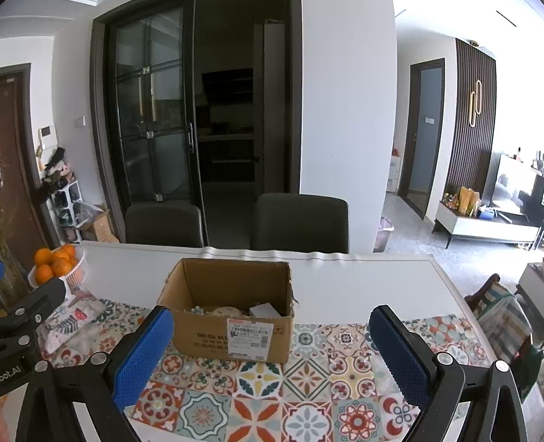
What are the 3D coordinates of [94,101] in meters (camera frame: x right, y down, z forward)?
(-1.365, -0.968, 1.302)

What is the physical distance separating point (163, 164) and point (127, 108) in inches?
22.61

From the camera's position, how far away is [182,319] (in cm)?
36.1

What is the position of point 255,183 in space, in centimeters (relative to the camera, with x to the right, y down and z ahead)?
(-12.6, -29.7, 186.9)

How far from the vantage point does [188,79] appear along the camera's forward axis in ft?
4.474

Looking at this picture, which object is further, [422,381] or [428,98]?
[428,98]

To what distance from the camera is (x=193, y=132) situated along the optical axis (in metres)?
1.533

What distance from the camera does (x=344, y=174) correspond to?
1507mm

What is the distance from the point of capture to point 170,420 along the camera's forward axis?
0.949ft

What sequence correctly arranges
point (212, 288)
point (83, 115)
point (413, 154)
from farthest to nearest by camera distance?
point (413, 154) > point (83, 115) > point (212, 288)

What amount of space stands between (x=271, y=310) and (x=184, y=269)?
21.2cm

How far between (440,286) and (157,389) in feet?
2.672

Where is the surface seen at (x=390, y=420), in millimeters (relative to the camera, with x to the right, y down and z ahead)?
(219, 356, 280)

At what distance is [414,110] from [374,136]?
2.479 m

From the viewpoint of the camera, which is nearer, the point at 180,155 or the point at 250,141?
the point at 180,155

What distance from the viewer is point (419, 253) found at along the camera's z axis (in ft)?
6.755

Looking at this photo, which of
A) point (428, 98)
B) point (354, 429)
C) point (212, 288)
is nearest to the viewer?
point (354, 429)

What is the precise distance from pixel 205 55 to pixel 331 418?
3831 millimetres

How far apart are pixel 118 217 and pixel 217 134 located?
6.660ft

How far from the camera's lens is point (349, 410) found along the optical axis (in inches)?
12.39

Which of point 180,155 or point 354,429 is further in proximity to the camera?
point 180,155

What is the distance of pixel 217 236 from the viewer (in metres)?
2.305

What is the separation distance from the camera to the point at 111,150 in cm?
159.2
